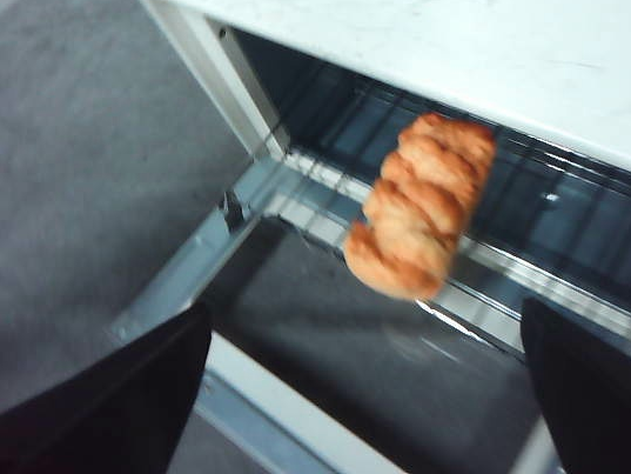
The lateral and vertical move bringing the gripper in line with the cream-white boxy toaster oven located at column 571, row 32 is 7.5 cm right and 5.6 cm up.
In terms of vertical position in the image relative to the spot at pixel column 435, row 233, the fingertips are further down.
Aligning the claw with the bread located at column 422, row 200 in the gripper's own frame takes 2.8 cm right and 2.9 cm down.
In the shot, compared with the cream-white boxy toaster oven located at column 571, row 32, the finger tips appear lower.
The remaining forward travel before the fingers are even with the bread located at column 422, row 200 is 14.1 cm.
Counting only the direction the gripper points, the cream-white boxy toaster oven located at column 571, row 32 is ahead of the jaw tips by 9.9 cm.
